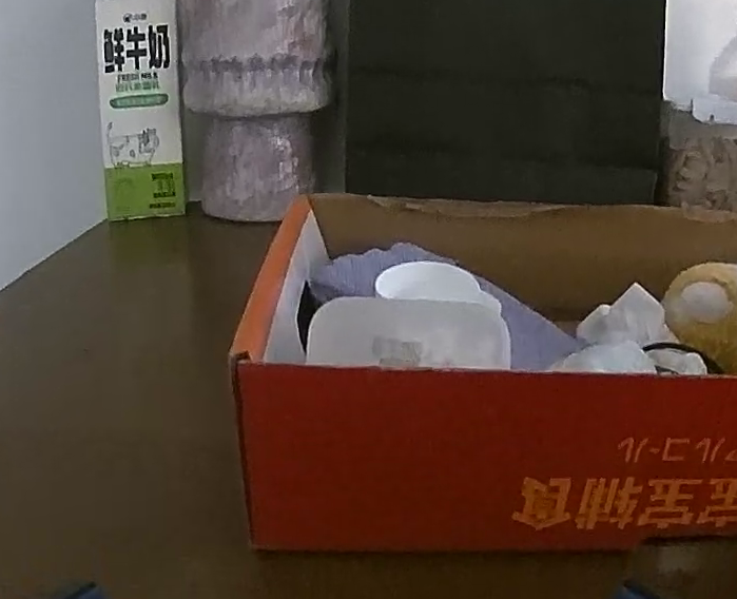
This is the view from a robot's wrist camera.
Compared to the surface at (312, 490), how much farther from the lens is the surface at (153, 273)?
30.2 centimeters
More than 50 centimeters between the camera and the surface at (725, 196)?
Yep
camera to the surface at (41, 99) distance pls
76.7 centimeters
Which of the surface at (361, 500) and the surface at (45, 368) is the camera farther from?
The surface at (45, 368)
